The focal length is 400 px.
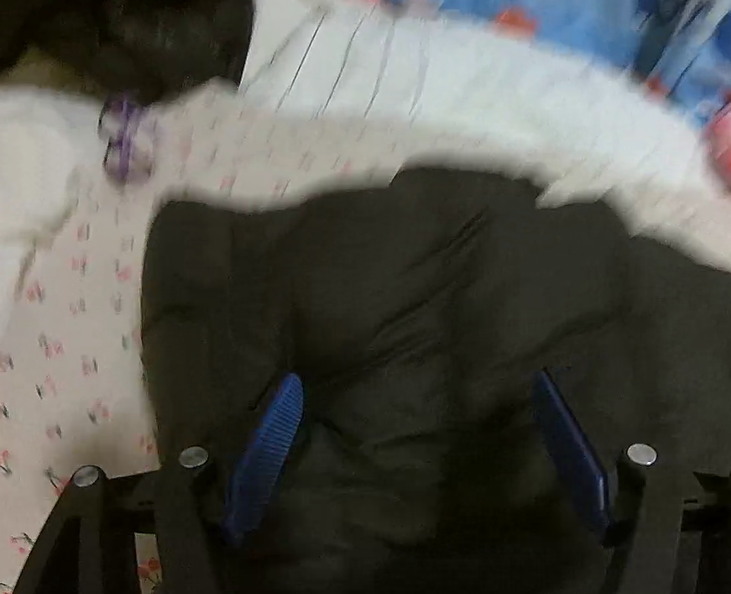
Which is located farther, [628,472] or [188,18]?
[188,18]

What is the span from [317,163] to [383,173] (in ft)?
0.202

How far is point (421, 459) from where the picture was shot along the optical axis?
15.8 centimetres

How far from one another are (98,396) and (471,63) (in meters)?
0.594

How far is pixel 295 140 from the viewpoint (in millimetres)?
363

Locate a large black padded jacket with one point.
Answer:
(448, 263)

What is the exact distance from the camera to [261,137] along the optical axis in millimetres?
357

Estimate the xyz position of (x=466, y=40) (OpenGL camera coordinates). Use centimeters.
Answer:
(15.5, 42.0, -54.2)

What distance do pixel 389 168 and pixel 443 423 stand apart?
259 millimetres

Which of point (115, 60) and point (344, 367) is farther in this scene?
point (115, 60)

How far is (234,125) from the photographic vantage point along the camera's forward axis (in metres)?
0.358

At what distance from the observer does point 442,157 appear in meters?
0.381

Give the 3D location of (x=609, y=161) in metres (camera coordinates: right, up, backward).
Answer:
(0.338, 0.189, -0.461)

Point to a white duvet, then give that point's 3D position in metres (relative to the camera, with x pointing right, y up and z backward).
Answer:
(448, 66), at (0.109, 0.323, -0.486)

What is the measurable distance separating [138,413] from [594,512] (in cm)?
20.8

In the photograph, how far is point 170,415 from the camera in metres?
0.146

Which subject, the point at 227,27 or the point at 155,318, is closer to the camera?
the point at 155,318

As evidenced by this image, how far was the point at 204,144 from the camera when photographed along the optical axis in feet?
1.099

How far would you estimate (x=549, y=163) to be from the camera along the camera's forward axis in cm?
41.9

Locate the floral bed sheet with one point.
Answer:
(57, 359)
